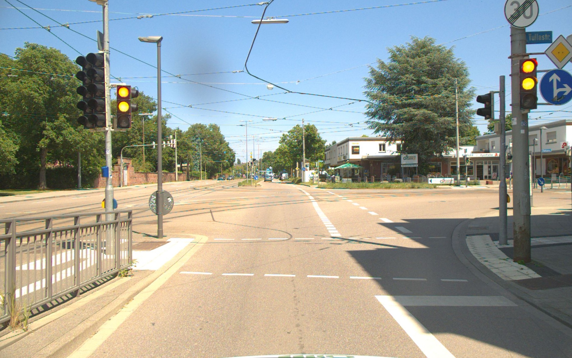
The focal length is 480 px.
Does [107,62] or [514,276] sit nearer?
[514,276]

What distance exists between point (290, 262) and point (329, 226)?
5.60 meters

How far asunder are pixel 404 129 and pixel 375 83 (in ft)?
30.6

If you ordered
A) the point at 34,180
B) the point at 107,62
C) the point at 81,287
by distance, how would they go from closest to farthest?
the point at 81,287, the point at 107,62, the point at 34,180

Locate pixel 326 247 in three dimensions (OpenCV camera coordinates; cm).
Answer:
(79, 147, 1048)

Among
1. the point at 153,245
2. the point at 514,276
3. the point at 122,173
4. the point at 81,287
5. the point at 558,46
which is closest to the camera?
the point at 81,287

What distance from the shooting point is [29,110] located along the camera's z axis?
46.5 metres

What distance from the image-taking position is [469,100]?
63.4 metres

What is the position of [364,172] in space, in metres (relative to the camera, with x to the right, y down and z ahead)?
(11.76, -0.54, 76.64)

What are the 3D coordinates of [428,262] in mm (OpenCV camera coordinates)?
(2503, 1494, 8712)

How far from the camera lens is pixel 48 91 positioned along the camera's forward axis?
45966 millimetres

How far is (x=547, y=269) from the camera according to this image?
7.61 metres

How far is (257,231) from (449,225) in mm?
5731

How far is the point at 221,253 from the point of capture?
9.66 metres

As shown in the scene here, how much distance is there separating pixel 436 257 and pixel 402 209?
11606mm

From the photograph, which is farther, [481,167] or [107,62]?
[481,167]

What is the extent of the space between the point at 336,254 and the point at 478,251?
288 cm

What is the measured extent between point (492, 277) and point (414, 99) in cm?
5515

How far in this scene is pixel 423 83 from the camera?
6209cm

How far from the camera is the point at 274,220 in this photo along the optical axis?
1651 cm

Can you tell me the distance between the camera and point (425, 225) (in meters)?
14.5

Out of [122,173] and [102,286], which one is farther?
[122,173]

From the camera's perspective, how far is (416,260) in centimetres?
884
